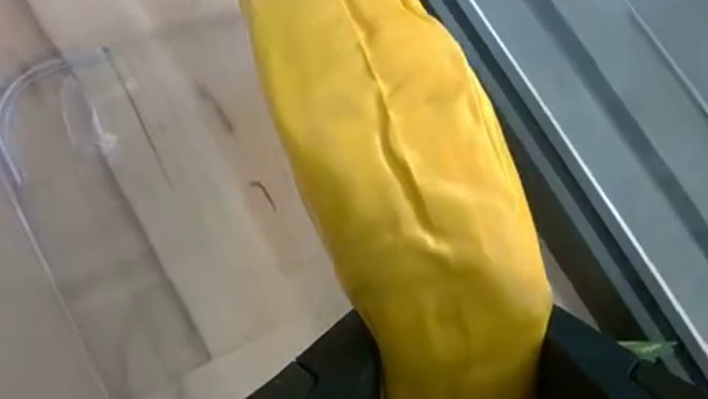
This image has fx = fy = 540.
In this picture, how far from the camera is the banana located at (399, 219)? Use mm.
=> About 79 millimetres
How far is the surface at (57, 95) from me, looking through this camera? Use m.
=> About 0.184 metres
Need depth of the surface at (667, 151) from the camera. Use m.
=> About 1.441 metres
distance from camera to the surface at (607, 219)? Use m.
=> About 0.196 metres
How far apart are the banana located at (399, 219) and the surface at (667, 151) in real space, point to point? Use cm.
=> About 162.7 centimetres
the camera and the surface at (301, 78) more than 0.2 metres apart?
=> No
